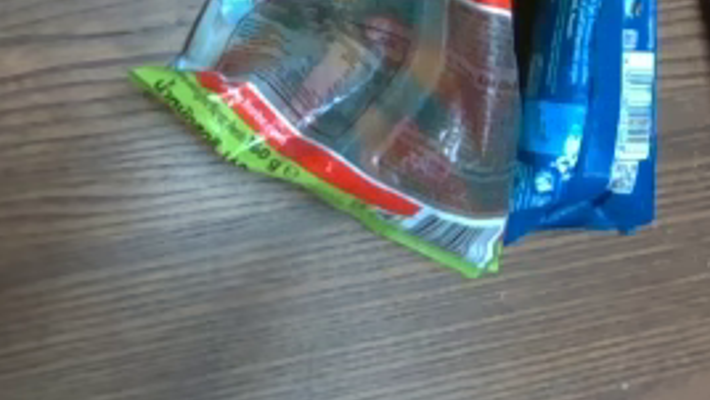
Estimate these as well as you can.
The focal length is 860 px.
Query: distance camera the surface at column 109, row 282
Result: ~11.1 inches
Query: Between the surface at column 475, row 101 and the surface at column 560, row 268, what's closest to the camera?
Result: The surface at column 475, row 101
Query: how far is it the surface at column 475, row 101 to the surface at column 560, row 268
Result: ~3.6 inches
